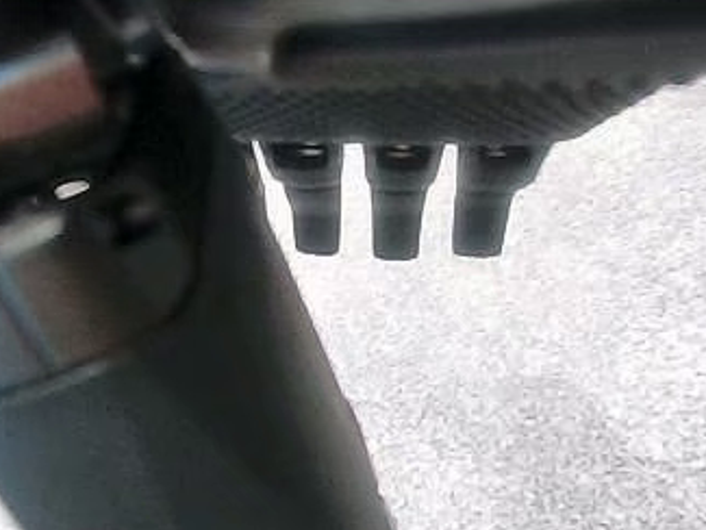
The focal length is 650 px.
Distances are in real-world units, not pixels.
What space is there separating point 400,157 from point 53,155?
116 millimetres

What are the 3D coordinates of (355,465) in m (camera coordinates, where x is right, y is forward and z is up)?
(0.000, 0.095, -0.030)

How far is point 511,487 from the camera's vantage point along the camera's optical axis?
1.535 feet

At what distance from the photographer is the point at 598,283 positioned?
0.510 metres

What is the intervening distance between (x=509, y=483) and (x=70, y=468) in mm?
448

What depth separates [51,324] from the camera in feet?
0.204

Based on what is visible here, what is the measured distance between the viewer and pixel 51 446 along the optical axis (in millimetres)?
67

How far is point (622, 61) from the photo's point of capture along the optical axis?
68mm

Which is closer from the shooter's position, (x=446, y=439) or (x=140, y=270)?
(x=140, y=270)

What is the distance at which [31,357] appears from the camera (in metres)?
0.063

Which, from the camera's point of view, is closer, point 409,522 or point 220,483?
point 220,483

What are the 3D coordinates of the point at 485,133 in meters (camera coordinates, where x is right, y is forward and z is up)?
(0.017, 0.087, 0.017)

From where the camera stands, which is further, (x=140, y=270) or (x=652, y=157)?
(x=652, y=157)

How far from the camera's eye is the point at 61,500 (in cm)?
7.0

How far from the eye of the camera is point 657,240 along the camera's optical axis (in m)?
0.508

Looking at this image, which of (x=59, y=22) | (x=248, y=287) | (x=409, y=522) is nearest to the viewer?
(x=59, y=22)

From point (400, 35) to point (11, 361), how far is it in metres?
0.048

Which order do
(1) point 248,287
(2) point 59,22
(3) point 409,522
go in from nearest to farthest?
(2) point 59,22 < (1) point 248,287 < (3) point 409,522

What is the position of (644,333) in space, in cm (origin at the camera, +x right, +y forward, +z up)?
(21.2, 48.1, -5.0)

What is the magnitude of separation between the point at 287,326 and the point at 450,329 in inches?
18.42

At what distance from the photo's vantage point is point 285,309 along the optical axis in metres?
0.082

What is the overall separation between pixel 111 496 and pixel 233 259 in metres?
0.029

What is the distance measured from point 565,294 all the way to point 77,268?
494 millimetres
